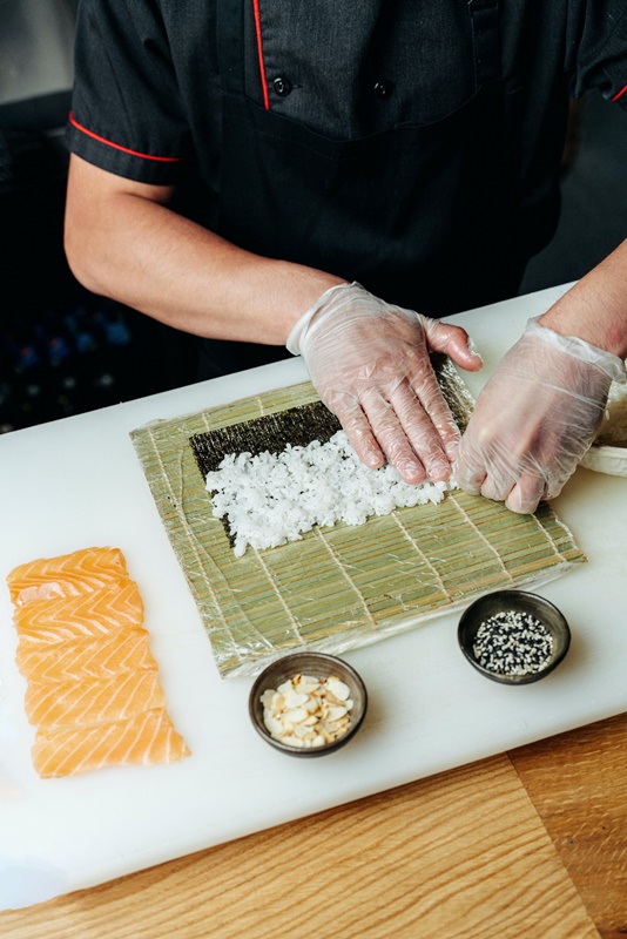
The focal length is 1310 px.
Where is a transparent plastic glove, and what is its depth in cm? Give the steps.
Position in the image: (383, 379)
Edge pixels: (327, 292), (449, 475)
Apparent size = √((449 − 327)² + (475 − 292)²) = 220 px
Physical size ≈ 17.4 cm
Depth = focal length × physical size ÷ apparent size = 1310 × 17.4 ÷ 220 = 103.6 cm
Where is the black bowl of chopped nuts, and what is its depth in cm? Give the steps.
Position in the image: (308, 703)
Edge pixels: (248, 708), (366, 700)
Apparent size = √((366 − 248)² + (708 − 700)²) = 118 px
Physical size ≈ 7.6 cm
Depth = focal length × physical size ÷ apparent size = 1310 × 7.6 ÷ 118 = 84.4 cm
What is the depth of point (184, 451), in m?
1.034
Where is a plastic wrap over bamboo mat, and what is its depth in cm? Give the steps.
Position in the image: (336, 558)
Edge pixels: (160, 515), (565, 572)
Apparent size = √((565 − 160)² + (572 − 515)²) = 409 px
Physical size ≈ 29.6 cm
Depth = focal length × physical size ÷ apparent size = 1310 × 29.6 ÷ 409 = 94.8 cm
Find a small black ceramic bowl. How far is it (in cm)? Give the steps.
Position in the image: (316, 671)
Edge pixels: (249, 696), (366, 696)
Apparent size = 366 − 249 = 117 px
Physical size ≈ 7.7 cm
Depth = focal length × physical size ÷ apparent size = 1310 × 7.7 ÷ 117 = 86.2 cm
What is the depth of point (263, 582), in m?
0.939
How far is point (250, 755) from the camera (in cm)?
86.3
